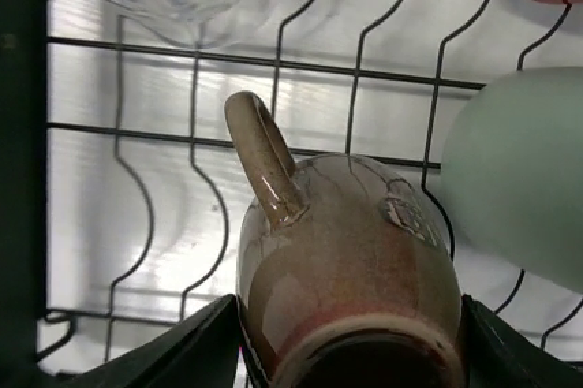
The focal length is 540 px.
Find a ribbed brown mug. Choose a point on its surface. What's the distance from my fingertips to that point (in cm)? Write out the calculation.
Where the fingertips would meet: pixel (347, 312), depth ~ 14.9 cm
Ribbed brown mug: pixel (348, 288), depth ~ 11.0 cm
Ahead = object depth - fingertip depth = 11.0 - 14.9 = -3.9 cm
Right of the fingertips ~ 0.2 cm
Down from the fingertips ~ -1.0 cm
Total distance = sqrt(ahead**2 + right**2 + down**2) = sqrt((-3.9)**2 + 0.2**2 + (-1.0)**2) = 4.0 cm
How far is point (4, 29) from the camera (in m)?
0.204
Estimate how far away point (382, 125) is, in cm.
25.4
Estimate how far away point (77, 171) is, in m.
0.258
